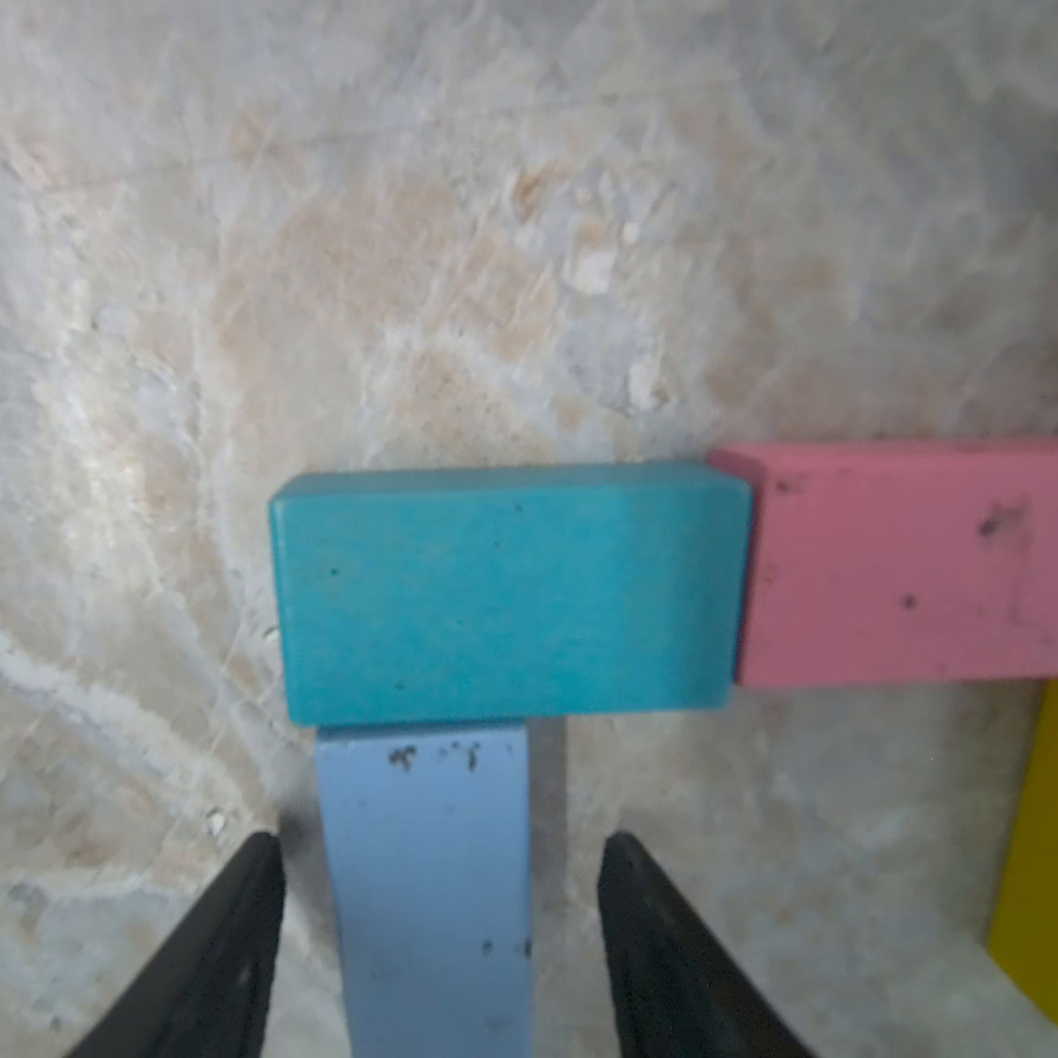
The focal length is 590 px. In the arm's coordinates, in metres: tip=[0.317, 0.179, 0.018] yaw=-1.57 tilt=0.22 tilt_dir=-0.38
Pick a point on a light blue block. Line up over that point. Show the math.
Light blue block: pixel (424, 917)
Going straight down, the gripper lands at: (450, 866)
Offset right in the image: about -0.005 m
Offset up in the image: about 0.001 m
Image right, in the arm's axes = (cos(yaw), sin(yaw)) = (cos(-1.57), sin(-1.57)) = (0.001, -1.000)
Image up, in the arm's axes = (-sin(yaw), cos(yaw)) = (1.000, 0.001)
Move = offset right * image right + offset up * image up = -0.005 * (0.001, -1.000) + 0.001 * (1.000, 0.001) = (0.001, 0.005) m
Target = tip + move = (0.317, 0.179) + (0.001, 0.005) = (0.318, 0.184) m
Length of the move = sqrt(0.001^2 + 0.005^2) = 0.005 m
Already lined up (within 0.02 m)? 0.005 < 0.02, so yes
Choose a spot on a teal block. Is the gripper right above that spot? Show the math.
Teal block: pixel (509, 594)
Going straight down, the gripper lands at: (450, 866)
Offset right in the image: about 0.006 m
Offset up in the image: about 0.046 m
Image right, in the arm's axes = (cos(yaw), sin(yaw)) = (cos(-1.57), sin(-1.57)) = (0.001, -1.000)
Image up, in the arm's axes = (-sin(yaw), cos(yaw)) = (1.000, 0.001)
Move = offset right * image right + offset up * image up = 0.006 * (0.001, -1.000) + 0.046 * (1.000, 0.001) = (0.046, -0.006) m
Target = tip + move = (0.317, 0.179) + (0.046, -0.006) = (0.363, 0.173) m
Length of the move = sqrt(0.046^2 + (-0.006)^2) = 0.046 m
Lined up (within 0.02 m)? 0.046 >= 0.02, so no
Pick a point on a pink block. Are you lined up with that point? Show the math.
Pink block: pixel (965, 557)
Going straight down, the gripper lands at: (450, 866)
Offset right in the image: about 0.065 m
Offset up in the image: about 0.050 m
Image right, in the arm's axes = (cos(yaw), sin(yaw)) = (cos(-1.57), sin(-1.57)) = (0.001, -1.000)
Image up, in the arm's axes = (-sin(yaw), cos(yaw)) = (1.000, 0.001)
Move = offset right * image right + offset up * image up = 0.065 * (0.001, -1.000) + 0.050 * (1.000, 0.001) = (0.050, -0.065) m
Target = tip + move = (0.317, 0.179) + (0.050, -0.065) = (0.367, 0.114) m
Length of the move = sqrt(0.050^2 + (-0.065)^2) = 0.082 m
Lined up (within 0.02 m)? 0.082 >= 0.02, so no
